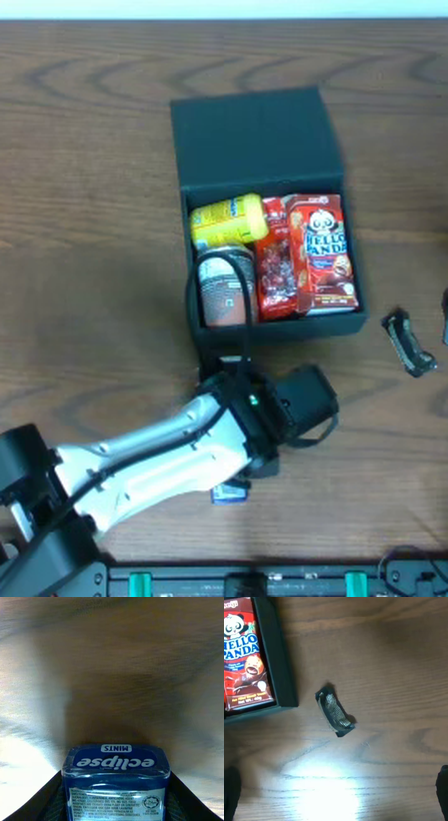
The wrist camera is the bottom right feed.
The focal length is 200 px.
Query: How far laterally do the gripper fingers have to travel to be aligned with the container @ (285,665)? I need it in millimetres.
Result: From here, 85 mm to the left.
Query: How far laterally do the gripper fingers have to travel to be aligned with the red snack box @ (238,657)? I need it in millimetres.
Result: From here, 128 mm to the left.
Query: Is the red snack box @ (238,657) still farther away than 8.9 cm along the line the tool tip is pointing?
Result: Yep.
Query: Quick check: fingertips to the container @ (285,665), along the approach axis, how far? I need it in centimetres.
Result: Around 24.7 cm to go.
